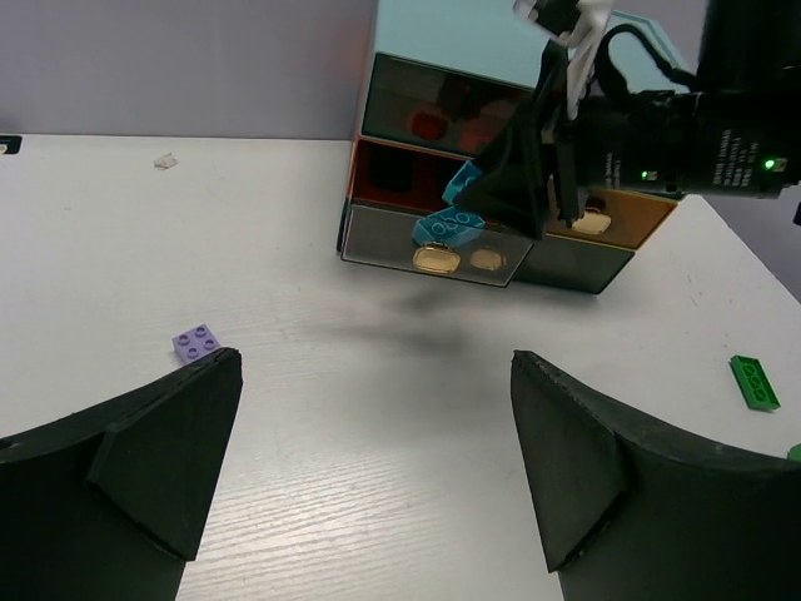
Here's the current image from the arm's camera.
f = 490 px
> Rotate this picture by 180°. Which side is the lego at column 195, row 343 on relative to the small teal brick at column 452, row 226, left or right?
Right.
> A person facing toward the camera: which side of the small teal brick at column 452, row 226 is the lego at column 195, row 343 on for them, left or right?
Right.
